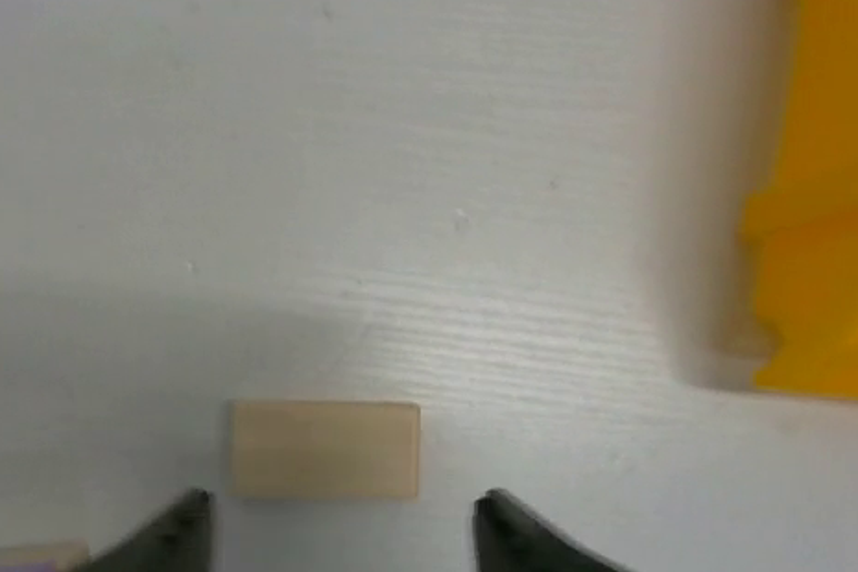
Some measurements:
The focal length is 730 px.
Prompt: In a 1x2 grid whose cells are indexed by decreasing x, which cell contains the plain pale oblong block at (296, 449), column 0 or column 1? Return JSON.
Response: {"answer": "column 1"}

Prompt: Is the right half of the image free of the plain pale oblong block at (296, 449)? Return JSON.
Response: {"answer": "yes"}

